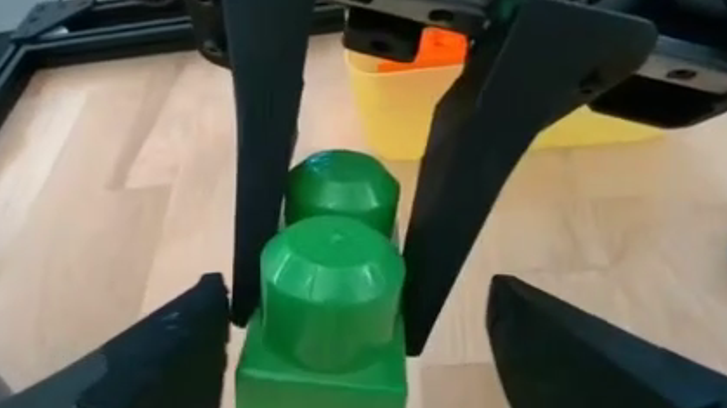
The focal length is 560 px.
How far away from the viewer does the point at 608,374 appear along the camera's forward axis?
0.073 m

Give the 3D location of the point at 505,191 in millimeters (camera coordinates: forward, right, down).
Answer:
(311, 75, -6)

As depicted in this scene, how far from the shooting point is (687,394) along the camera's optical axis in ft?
0.215

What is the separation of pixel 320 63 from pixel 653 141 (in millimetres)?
220

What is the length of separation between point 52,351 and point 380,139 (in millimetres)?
206

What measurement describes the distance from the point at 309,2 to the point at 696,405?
8.7cm

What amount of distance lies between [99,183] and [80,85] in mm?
125

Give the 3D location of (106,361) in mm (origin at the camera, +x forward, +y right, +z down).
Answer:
(67, -32, 20)

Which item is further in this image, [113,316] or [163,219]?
[163,219]

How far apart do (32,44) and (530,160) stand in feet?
1.326

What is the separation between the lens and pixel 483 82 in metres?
0.116

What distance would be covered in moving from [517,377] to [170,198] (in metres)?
0.277

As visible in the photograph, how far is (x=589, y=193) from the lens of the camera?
0.306 metres

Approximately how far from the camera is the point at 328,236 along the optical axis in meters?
0.098

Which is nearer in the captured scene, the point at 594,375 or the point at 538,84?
the point at 594,375

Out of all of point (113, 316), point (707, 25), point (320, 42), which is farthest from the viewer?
point (320, 42)

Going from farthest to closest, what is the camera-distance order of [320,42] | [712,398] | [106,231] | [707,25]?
1. [320,42]
2. [106,231]
3. [707,25]
4. [712,398]

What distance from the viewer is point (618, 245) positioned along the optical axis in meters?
0.282

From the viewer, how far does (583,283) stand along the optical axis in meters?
0.269

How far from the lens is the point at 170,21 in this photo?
0.447m

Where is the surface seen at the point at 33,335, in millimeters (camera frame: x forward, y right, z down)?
(271, -170, 68)

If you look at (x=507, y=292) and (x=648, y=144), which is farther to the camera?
(x=648, y=144)

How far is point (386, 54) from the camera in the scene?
0.533 feet
